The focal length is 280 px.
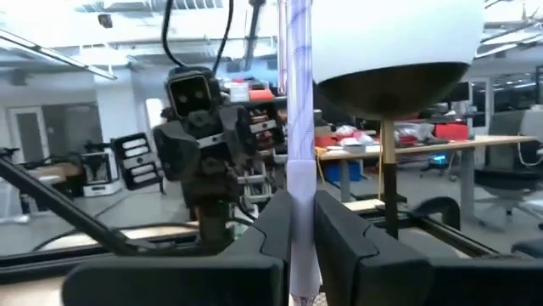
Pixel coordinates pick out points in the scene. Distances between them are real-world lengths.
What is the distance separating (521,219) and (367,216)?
2738 mm

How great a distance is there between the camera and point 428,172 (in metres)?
4.166

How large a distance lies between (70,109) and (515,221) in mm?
6285

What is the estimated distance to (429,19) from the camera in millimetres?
263

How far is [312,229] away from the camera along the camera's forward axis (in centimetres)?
9.5

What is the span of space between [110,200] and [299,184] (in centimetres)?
498.4

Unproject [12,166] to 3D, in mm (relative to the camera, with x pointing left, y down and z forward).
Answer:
(387, 18, 399)

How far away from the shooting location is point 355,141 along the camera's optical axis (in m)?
2.331

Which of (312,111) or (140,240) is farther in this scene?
(140,240)

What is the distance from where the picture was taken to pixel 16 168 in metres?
0.400

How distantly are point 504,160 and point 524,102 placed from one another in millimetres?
2858

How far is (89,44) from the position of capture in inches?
176.22

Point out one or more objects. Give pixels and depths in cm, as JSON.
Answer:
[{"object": "purple-grey pen", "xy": [299, 153], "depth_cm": 9.8}]

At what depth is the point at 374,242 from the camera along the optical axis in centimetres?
6.4

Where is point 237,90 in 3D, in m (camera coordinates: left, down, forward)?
(0.274, -0.493, 2.128)

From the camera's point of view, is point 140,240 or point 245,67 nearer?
point 140,240

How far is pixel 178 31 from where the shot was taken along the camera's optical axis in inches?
171.46

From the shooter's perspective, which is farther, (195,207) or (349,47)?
(195,207)
